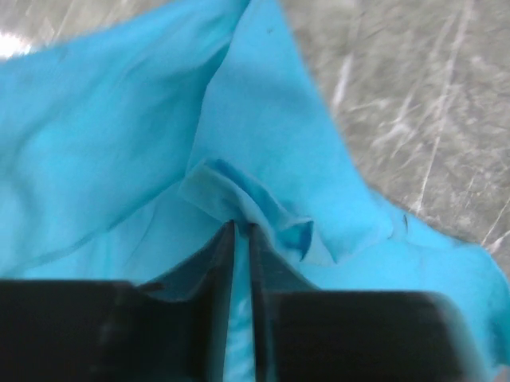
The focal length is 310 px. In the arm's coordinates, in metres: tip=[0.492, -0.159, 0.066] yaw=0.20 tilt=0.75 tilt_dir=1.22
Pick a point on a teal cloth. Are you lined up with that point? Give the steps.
Teal cloth: at (176, 122)
Spot straight below the gripper: (221, 213)
Offset right in the picture ≈ -0.020 m
Offset up in the picture ≈ 0.048 m
Picture right, in the arm's axes = (cos(yaw), sin(yaw)) = (cos(0.20), sin(0.20)) = (0.980, 0.199)
Picture up, in the arm's axes = (-sin(yaw), cos(yaw)) = (-0.199, 0.980)
Move = offset right × picture right + offset up × picture up = -0.020 × (0.980, 0.199) + 0.048 × (-0.199, 0.980) = (-0.029, 0.043) m
Goal = tip + move = (0.492, -0.159) + (-0.029, 0.043) = (0.463, -0.116) m
Distance to move = √((-0.029)² + 0.043²) = 0.052 m
Lined up (within 0.02 m)? 0.052 ≥ 0.02, so no
